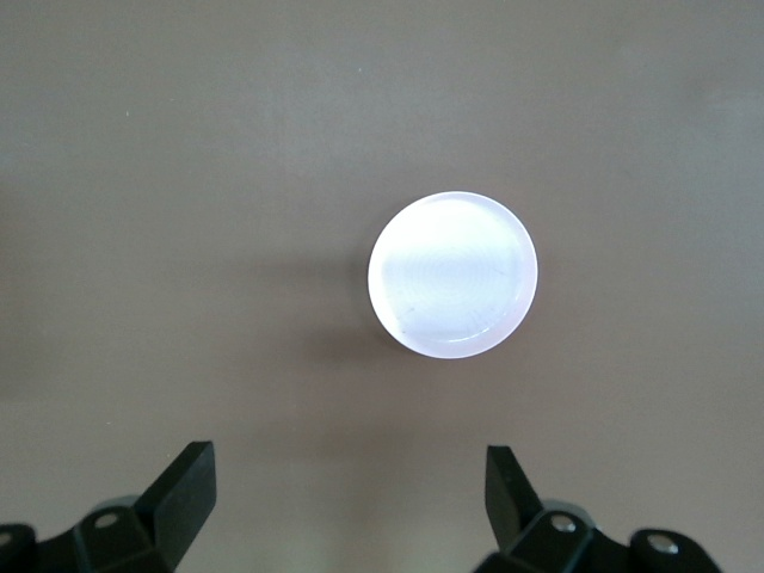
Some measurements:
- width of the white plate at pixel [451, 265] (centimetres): 18
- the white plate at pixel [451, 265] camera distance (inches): 20
